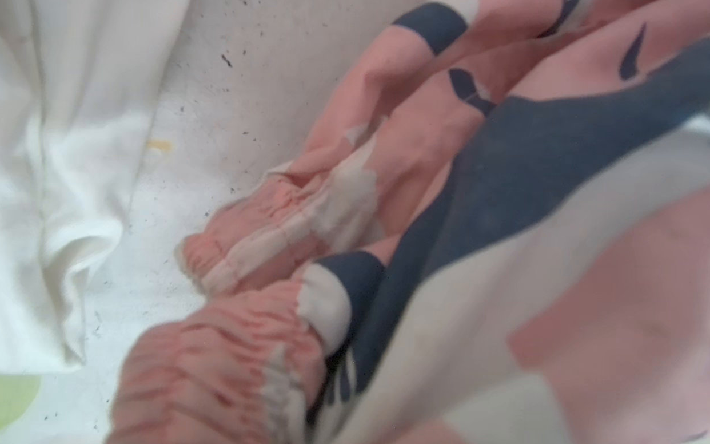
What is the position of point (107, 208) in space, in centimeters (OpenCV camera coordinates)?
(-8.7, -0.4, 12.7)

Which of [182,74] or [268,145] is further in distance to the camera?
[268,145]

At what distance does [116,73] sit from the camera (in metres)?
0.113

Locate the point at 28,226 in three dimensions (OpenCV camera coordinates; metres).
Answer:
(-0.100, 0.002, 0.108)

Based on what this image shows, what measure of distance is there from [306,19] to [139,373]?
0.111 meters

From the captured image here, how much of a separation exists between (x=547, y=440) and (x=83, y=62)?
14.5cm

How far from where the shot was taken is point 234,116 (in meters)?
0.135

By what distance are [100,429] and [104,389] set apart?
0.083 feet

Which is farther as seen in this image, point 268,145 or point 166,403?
point 268,145

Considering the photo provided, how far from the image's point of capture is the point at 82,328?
5.31 inches

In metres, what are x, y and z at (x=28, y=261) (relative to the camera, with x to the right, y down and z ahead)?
(-0.101, 0.011, 0.110)

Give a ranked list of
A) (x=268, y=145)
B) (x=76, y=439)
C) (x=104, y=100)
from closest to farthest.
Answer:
(x=104, y=100) → (x=268, y=145) → (x=76, y=439)

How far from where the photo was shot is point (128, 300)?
0.156m

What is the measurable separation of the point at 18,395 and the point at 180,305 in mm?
80

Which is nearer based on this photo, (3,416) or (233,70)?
(233,70)

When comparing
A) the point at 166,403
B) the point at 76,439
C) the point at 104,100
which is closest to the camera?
the point at 166,403

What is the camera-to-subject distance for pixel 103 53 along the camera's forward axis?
10.9cm

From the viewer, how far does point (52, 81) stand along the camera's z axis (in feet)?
0.349

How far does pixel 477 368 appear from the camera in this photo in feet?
0.252

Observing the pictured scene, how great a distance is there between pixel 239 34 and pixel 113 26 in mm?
39

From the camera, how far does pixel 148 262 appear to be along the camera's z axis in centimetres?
15.1

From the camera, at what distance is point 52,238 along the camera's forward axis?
0.389ft

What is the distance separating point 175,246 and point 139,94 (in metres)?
0.060
